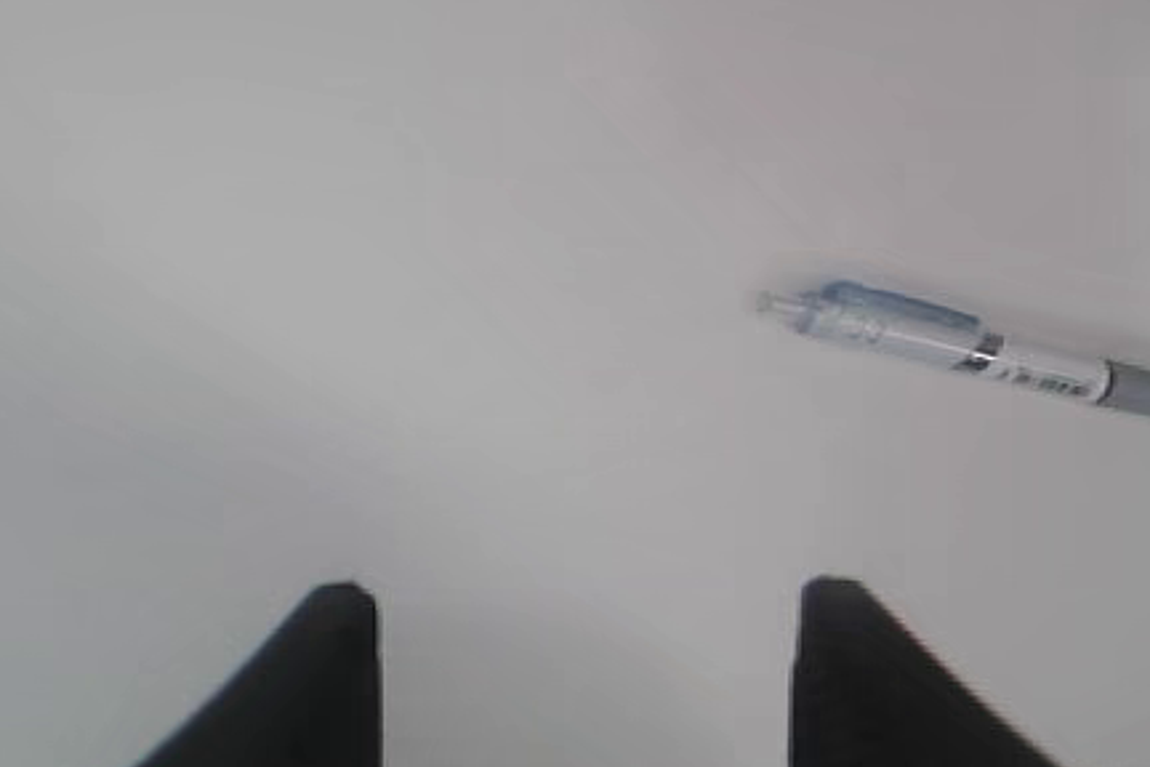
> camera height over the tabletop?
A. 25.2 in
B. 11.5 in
B
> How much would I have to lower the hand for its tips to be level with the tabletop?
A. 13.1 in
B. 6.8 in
B
